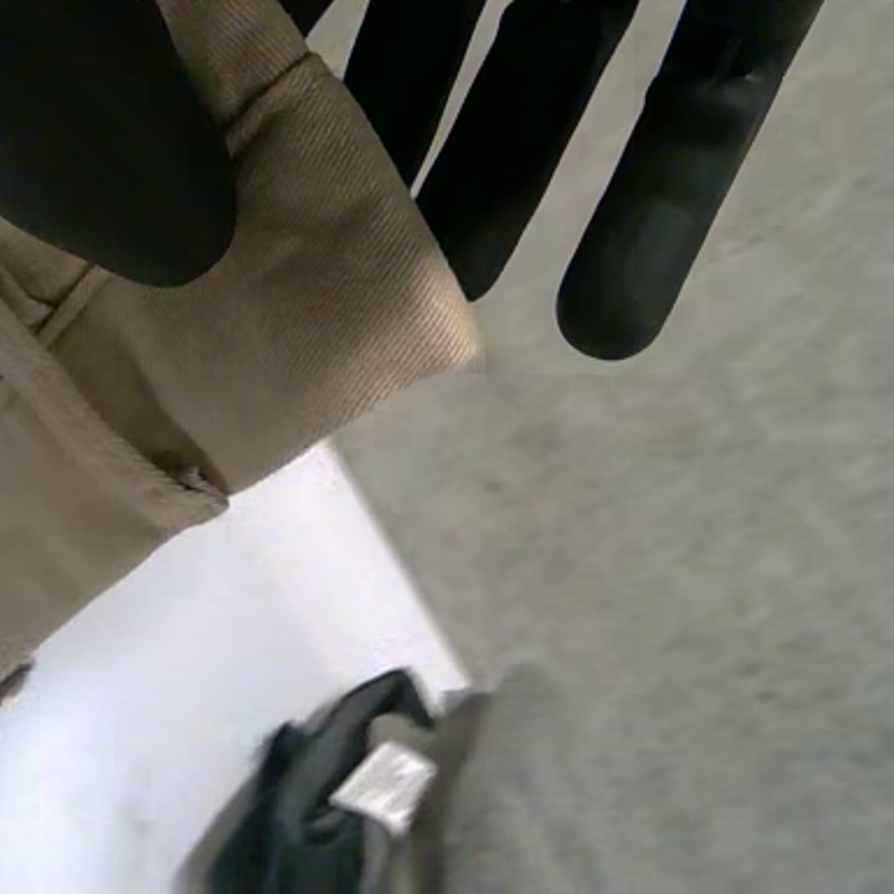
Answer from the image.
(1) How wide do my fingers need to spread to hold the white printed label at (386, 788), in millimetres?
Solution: Looks like 31 millimetres.
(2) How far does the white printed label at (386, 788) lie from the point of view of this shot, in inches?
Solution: It's about 16.4 inches away.
